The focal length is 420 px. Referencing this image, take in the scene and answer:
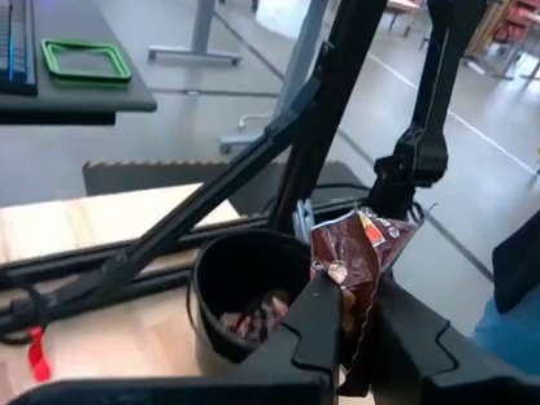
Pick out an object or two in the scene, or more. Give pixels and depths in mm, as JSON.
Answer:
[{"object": "black basket", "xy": [235, 271], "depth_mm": 451}]

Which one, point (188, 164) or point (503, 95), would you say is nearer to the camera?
point (188, 164)

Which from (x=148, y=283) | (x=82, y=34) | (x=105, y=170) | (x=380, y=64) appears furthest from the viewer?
(x=380, y=64)

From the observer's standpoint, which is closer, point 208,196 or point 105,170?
point 208,196

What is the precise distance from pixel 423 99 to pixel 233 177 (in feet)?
1.175

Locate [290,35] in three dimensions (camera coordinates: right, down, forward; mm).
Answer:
(203, -1592, 4066)

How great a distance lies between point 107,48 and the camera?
780 mm

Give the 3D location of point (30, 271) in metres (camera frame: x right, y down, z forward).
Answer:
(-0.240, 0.071, 0.447)

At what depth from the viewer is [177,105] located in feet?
8.746

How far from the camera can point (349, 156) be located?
272.3 centimetres

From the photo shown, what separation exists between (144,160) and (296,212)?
1.762m

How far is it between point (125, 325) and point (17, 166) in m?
1.717

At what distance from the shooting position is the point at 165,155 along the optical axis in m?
2.225

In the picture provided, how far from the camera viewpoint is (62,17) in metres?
0.862

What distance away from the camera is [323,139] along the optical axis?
46.4 cm

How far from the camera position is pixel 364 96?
369.7 cm

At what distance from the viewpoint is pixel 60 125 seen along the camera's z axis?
68.2cm

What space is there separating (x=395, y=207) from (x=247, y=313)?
0.353 metres
